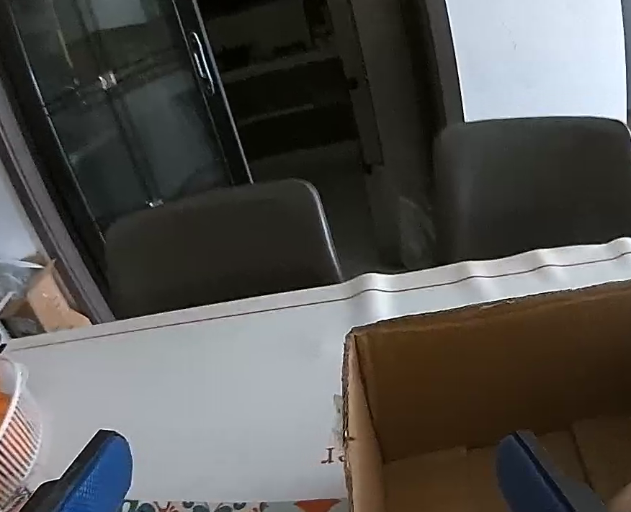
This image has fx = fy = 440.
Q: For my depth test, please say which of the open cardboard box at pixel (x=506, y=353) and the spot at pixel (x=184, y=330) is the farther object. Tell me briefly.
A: Farther: the spot at pixel (x=184, y=330)
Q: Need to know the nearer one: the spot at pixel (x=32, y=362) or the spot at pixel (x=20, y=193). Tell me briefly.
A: The spot at pixel (x=32, y=362) is closer to the camera.
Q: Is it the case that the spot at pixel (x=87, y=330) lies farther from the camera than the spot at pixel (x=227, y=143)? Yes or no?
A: no
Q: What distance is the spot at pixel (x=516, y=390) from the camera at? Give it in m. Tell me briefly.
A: 0.277 m or so.
